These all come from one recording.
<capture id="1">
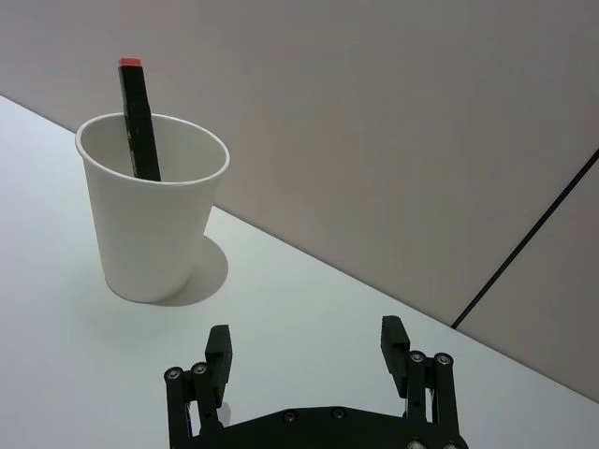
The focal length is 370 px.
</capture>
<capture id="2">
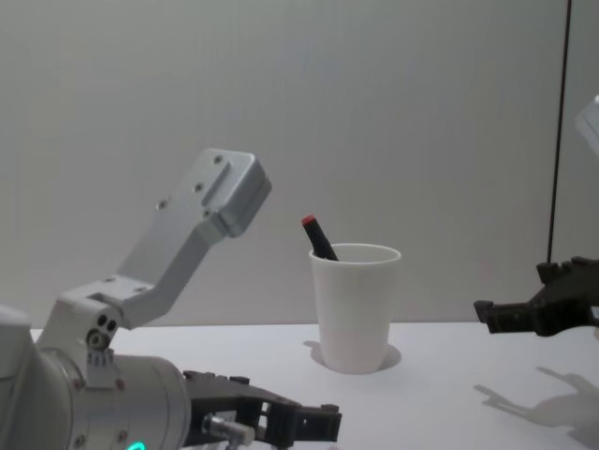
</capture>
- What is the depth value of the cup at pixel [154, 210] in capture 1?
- 20.6 centimeters from the camera.
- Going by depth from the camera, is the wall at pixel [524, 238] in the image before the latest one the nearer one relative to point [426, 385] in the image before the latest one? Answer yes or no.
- no
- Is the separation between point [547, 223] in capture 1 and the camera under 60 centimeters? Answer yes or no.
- yes
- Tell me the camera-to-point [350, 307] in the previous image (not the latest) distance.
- Its depth is about 31.5 centimeters.
